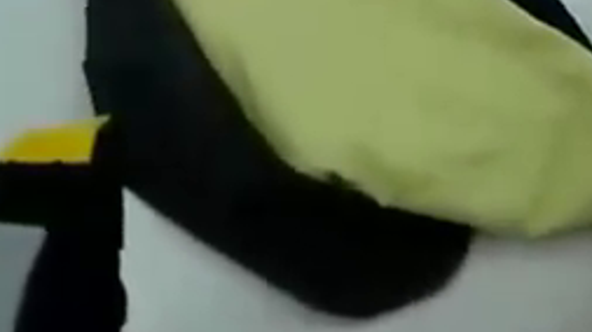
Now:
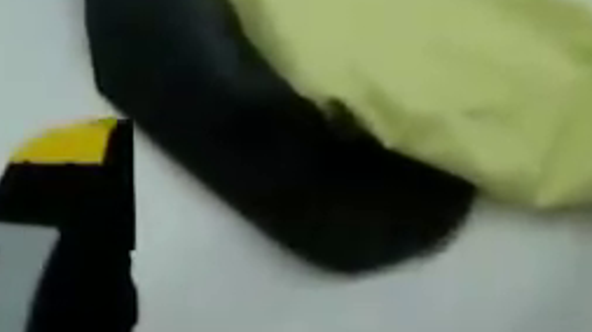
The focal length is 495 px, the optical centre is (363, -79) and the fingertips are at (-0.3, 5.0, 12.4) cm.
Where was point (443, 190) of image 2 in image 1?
[441, 237]
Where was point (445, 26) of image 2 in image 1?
[430, 76]
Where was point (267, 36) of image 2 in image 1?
[261, 112]
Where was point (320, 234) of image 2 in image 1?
[326, 286]
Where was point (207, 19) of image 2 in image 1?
[201, 99]
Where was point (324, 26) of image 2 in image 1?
[313, 95]
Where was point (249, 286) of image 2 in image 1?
[254, 331]
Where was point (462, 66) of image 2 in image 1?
[448, 115]
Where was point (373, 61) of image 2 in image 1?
[364, 124]
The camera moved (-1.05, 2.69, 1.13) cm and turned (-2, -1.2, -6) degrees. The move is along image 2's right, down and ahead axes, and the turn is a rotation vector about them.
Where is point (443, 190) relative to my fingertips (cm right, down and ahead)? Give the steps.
In image 1: (441, 237)
Lens distortion: too large to triangulate
Depth ≈ 19.4 cm
Right of the camera ≈ 3.5 cm
Down from the camera ≈ 12.0 cm
From the fingertips = (right, down, depth) − fingertips = (3.5, 12.0, 19.4) − (-0.3, 5.0, 12.4) = (3.8, 7.0, 7.0) cm
If I closed now, would that point be between the fingertips? no
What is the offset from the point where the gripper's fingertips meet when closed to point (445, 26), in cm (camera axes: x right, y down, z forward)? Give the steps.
In image 1: (430, 76)
Lens distortion: too large to triangulate
Depth ≈ 28.3 cm
Right of the camera ≈ 4.8 cm
Down from the camera ≈ 6.2 cm
From the fingertips = (right, down, depth) − fingertips = (4.8, 6.2, 28.3) − (-0.3, 5.0, 12.4) = (5.1, 1.2, 15.9) cm
If I closed now, would that point be between the fingertips? no
